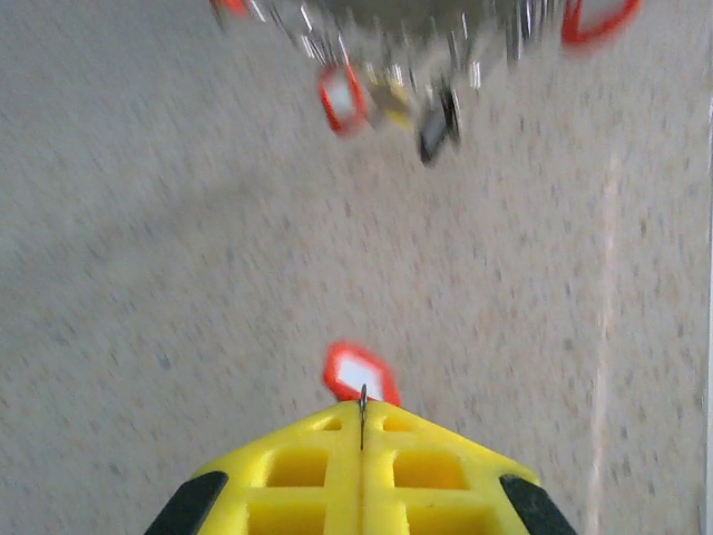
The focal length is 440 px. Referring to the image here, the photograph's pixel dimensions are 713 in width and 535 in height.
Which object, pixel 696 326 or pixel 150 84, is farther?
pixel 150 84

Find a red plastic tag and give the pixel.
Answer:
[359,373]

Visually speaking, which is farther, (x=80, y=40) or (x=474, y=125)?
(x=80, y=40)

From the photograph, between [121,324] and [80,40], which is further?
[80,40]

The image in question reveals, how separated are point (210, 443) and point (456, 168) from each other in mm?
205

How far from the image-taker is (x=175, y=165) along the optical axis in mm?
273

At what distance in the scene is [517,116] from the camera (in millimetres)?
247

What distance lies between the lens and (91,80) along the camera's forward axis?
0.295 m

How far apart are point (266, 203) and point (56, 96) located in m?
0.178

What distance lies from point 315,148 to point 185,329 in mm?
131

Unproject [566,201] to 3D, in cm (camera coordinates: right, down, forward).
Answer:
(11.4, -3.6, 23.4)

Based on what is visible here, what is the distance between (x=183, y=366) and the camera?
0.248 meters

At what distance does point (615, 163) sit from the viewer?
0.234 m

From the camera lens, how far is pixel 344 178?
0.255 metres

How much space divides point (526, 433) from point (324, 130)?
20.1 centimetres

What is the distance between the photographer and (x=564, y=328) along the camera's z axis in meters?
0.222

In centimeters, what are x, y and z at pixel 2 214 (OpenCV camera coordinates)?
(-23.5, -3.5, 28.5)

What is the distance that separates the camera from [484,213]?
0.785 ft
